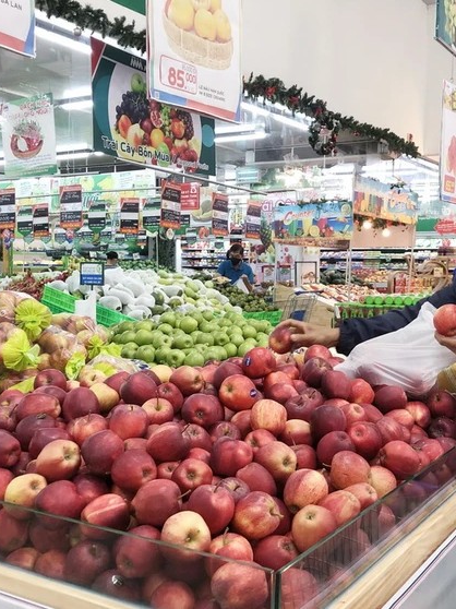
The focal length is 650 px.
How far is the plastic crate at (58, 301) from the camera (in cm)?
450.8
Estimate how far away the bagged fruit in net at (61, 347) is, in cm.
307.9
